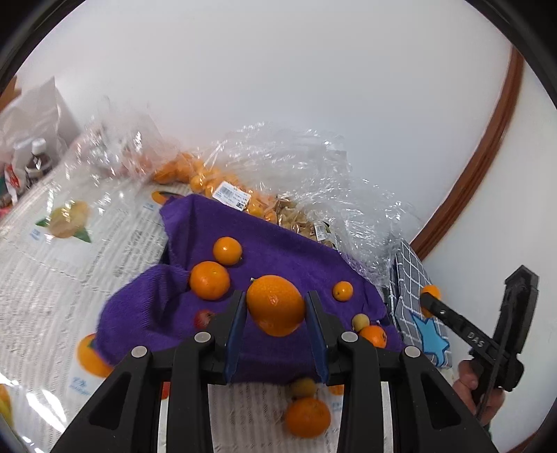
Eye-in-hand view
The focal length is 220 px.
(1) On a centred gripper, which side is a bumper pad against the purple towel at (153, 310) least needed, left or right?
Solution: right
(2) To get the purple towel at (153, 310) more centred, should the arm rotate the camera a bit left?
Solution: yes
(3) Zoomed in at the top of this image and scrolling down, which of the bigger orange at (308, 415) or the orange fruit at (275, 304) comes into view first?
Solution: the orange fruit
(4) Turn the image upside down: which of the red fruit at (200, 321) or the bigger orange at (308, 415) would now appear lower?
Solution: the red fruit
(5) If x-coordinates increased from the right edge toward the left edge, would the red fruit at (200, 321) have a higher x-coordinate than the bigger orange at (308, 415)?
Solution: yes
